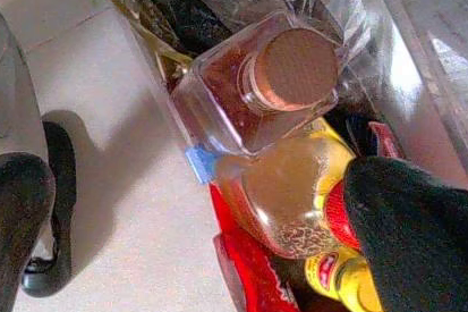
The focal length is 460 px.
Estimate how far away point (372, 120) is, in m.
0.309
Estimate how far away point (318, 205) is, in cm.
28.3
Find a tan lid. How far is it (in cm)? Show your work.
Position in the image: (296, 67)
Opposite edges: (253, 69), (337, 69)
Span in the image = 337 - 253 = 84 px
Real span: about 3.5 cm
Distance from the camera = focal length * real span / span in the image = 460 * 3.5 / 84 = 19.2 cm
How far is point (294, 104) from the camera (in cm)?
19.3
